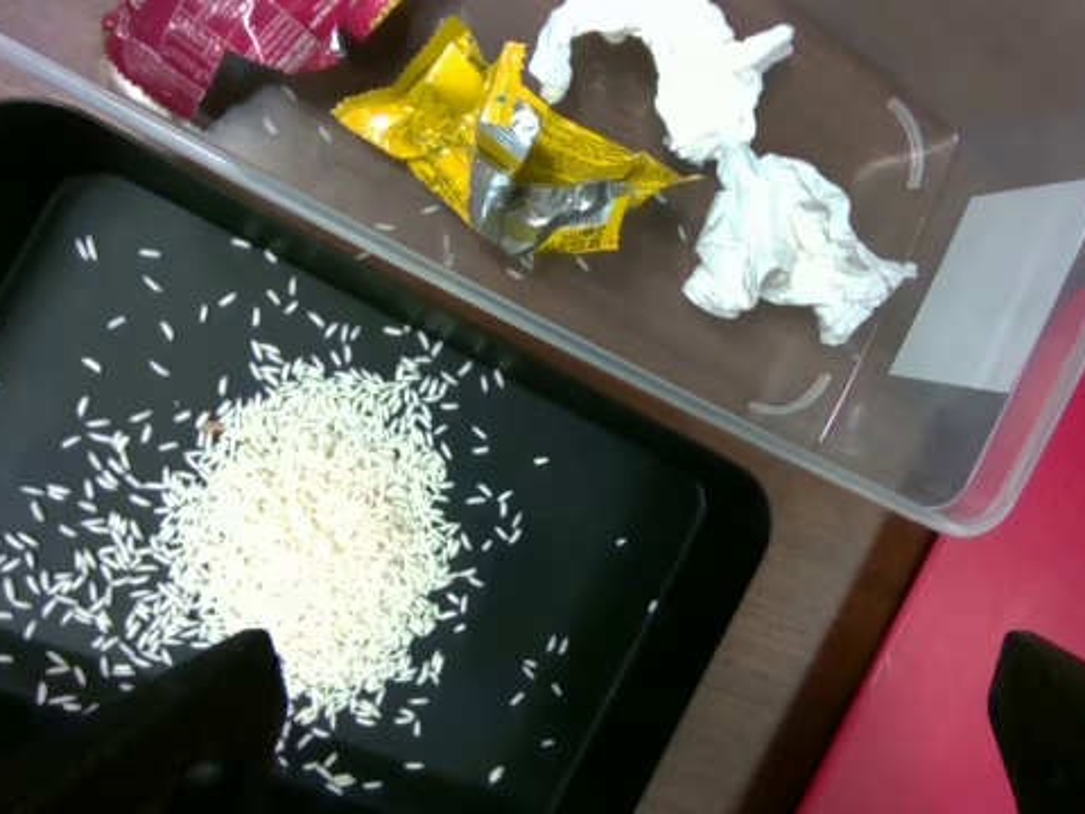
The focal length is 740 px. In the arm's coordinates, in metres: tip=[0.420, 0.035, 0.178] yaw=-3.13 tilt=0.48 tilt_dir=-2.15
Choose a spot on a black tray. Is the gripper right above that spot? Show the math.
Black tray: pixel (37, 179)
Spot straight below the gripper: (501, 471)
Gap right in the picture ≈ -0.139 m
Gap up in the picture ≈ 0.095 m
Picture right, in the arm's axes = (cos(yaw), sin(yaw)) = (cos(-3.13), sin(-3.13)) = (-1.000, -0.012)
Picture up, in the arm's axes = (-sin(yaw), cos(yaw)) = (0.012, -1.000)
Move = gap right * picture right + gap up * picture up = -0.139 * (-1.000, -0.012) + 0.095 * (0.012, -1.000) = (0.140, -0.093) m
Goal = tip + move = (0.420, 0.035) + (0.140, -0.093) = (0.560, -0.058) m
Distance to move = sqrt(0.140^2 + (-0.093)^2) = 0.168 m
Lined up (within 0.02 m)? 0.168 >= 0.02, so no
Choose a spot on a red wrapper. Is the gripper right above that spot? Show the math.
Red wrapper: pixel (172, 41)
Spot straight below the gripper: (501, 471)
Gap right in the picture ≈ -0.097 m
Gap up in the picture ≈ 0.134 m
Picture right, in the arm's axes = (cos(yaw), sin(yaw)) = (cos(-3.13), sin(-3.13)) = (-1.000, -0.012)
Picture up, in the arm's axes = (-sin(yaw), cos(yaw)) = (0.012, -1.000)
Move = gap right * picture right + gap up * picture up = -0.097 * (-1.000, -0.012) + 0.134 * (0.012, -1.000) = (0.099, -0.133) m
Goal = tip + move = (0.420, 0.035) + (0.099, -0.133) = (0.519, -0.098) m
Distance to move = sqrt(0.099^2 + (-0.133)^2) = 0.166 m
Lined up (within 0.02 m)? 0.166 >= 0.02, so no
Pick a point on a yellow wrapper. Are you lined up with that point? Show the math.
Yellow wrapper: pixel (539, 179)
Spot straight below the gripper: (501, 471)
Gap right in the picture ≈ 0.010 m
Gap up in the picture ≈ 0.100 m
Picture right, in the arm's axes = (cos(yaw), sin(yaw)) = (cos(-3.13), sin(-3.13)) = (-1.000, -0.012)
Picture up, in the arm's axes = (-sin(yaw), cos(yaw)) = (0.012, -1.000)
Move = gap right * picture right + gap up * picture up = 0.010 * (-1.000, -0.012) + 0.100 * (0.012, -1.000) = (-0.009, -0.100) m
Goal = tip + move = (0.420, 0.035) + (-0.009, -0.100) = (0.411, -0.065) m
Distance to move = sqrt((-0.009)^2 + (-0.100)^2) = 0.100 m
Lined up (within 0.02 m)? 0.100 >= 0.02, so no
